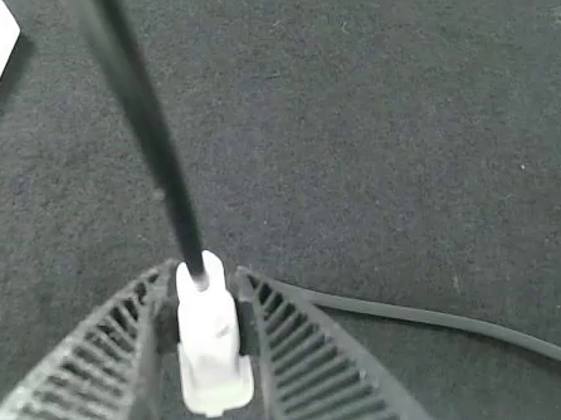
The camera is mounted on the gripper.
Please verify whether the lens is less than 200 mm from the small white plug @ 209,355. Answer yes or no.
Yes
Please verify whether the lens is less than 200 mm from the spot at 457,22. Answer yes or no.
No
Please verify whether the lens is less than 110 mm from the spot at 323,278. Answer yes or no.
No
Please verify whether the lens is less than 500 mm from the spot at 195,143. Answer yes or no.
Yes
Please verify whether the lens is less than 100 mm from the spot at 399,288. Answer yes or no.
No
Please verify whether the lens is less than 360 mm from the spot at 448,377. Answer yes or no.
Yes
